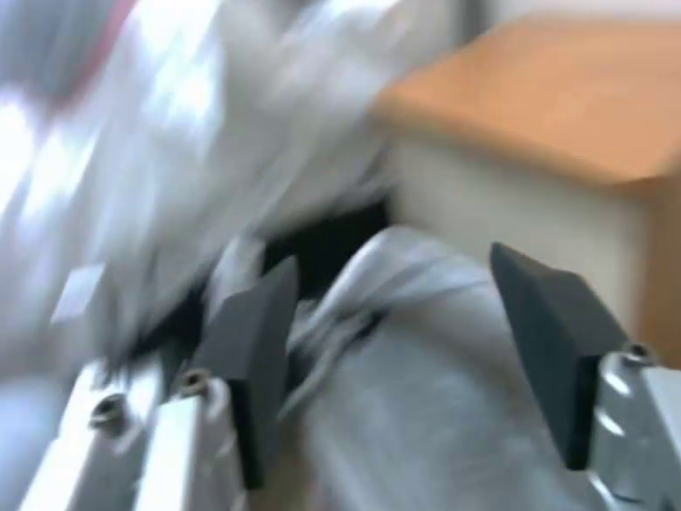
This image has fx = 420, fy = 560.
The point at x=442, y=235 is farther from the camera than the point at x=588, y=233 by 8 inches.
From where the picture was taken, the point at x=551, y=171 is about 14 inches away.
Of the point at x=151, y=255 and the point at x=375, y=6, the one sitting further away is the point at x=375, y=6.
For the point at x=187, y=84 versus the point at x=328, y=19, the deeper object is the point at x=328, y=19.
